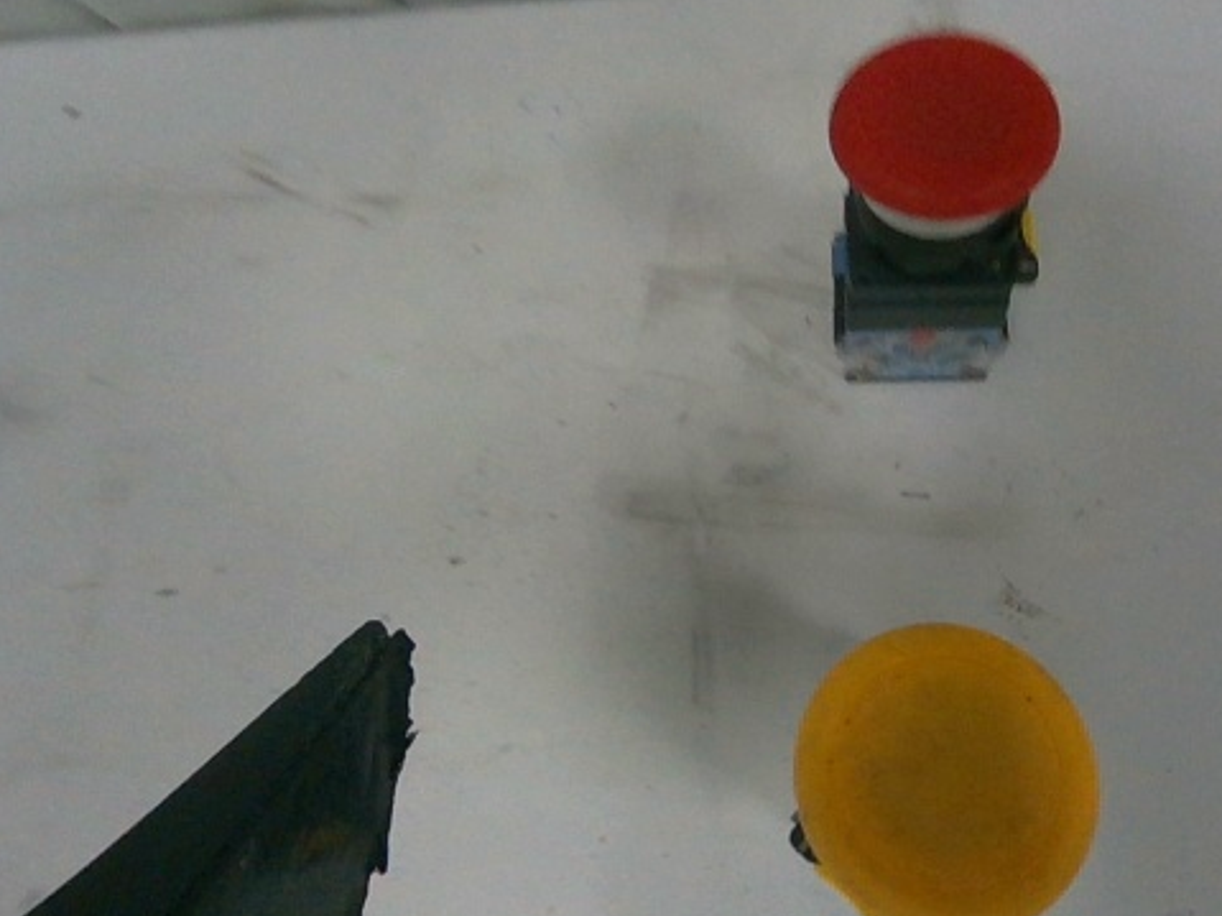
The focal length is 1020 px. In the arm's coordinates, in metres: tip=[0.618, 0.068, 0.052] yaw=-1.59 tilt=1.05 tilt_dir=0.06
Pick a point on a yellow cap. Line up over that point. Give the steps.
Yellow cap: at (947, 782)
Going straight down, the gripper lands at: (790, 716)
Gap right in the picture ≈ 0.019 m
Gap up in the picture ≈ -0.010 m
Picture right, in the arm's axes = (cos(yaw), sin(yaw)) = (cos(-1.59), sin(-1.59)) = (-0.019, -1.000)
Picture up, in the arm's axes = (-sin(yaw), cos(yaw)) = (1.000, -0.019)
Move = gap right × picture right + gap up × picture up = 0.019 × (-0.019, -1.000) + (-0.010) × (1.000, -0.019) = (-0.010, -0.019) m
New position = tip + move = (0.618, 0.068) + (-0.010, -0.019) = (0.608, 0.049) m
Length of the move = √((-0.010)² + (-0.019)²) = 0.021 m
Lined up before moving (within 0.02 m)? 0.021 ≥ 0.02, so no
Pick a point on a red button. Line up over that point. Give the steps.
Red button: at (940, 195)
Going straight down, the gripper lands at: (790, 716)
Gap right in the picture ≈ 0.027 m
Gap up in the picture ≈ 0.080 m
Picture right, in the arm's axes = (cos(yaw), sin(yaw)) = (cos(-1.59), sin(-1.59)) = (-0.019, -1.000)
Picture up, in the arm's axes = (-sin(yaw), cos(yaw)) = (1.000, -0.019)
Move = gap right × picture right + gap up × picture up = 0.027 × (-0.019, -1.000) + 0.080 × (1.000, -0.019) = (0.079, -0.029) m
New position = tip + move = (0.618, 0.068) + (0.079, -0.029) = (0.697, 0.039) m
Length of the move = √(0.079² + (-0.029)²) = 0.084 m
Lined up before moving (within 0.02 m)? 0.084 ≥ 0.02, so no
